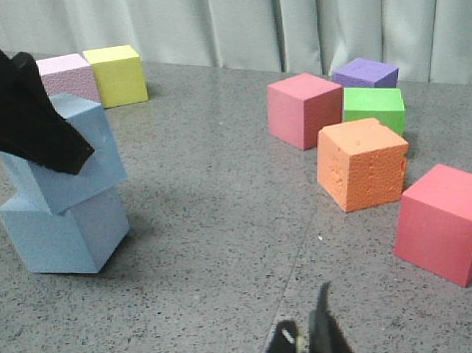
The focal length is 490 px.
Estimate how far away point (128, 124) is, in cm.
61.3
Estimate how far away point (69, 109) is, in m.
0.333
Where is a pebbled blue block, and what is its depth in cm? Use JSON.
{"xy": [76, 239], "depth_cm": 36.2}
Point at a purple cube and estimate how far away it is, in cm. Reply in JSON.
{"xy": [371, 74], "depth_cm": 57.9}
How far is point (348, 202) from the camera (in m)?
0.447
